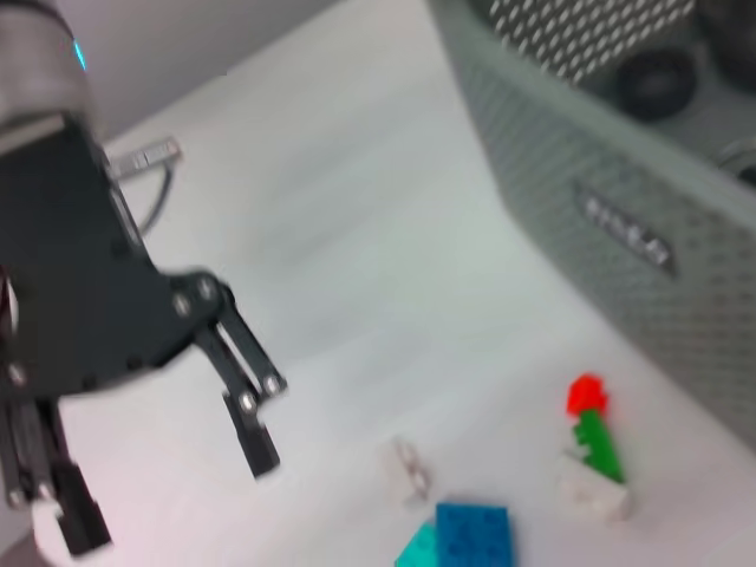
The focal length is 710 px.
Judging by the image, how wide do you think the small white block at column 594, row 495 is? 1.8 cm
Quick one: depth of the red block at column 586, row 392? 32.9 cm
